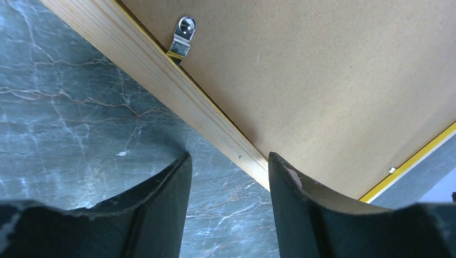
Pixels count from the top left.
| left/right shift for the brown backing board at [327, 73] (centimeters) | 6.6 to the right |
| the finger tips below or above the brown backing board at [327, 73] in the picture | below |
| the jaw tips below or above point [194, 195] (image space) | above |
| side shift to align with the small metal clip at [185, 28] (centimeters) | 1.8 to the left |
